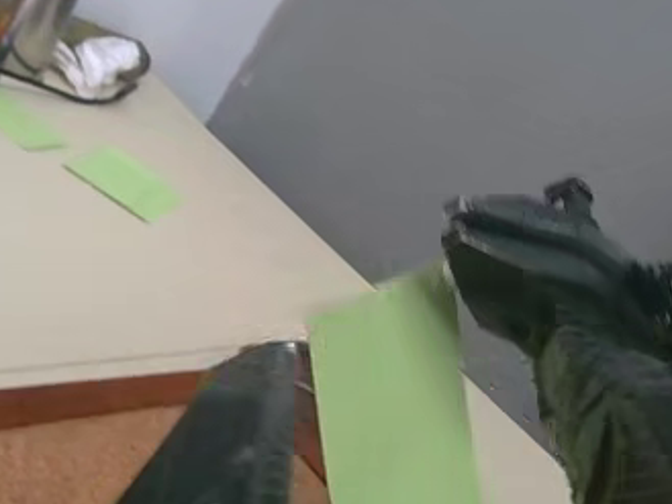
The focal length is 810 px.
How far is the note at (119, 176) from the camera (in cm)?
58.3
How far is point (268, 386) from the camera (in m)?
0.09
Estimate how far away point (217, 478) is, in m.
0.07
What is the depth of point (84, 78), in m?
0.69
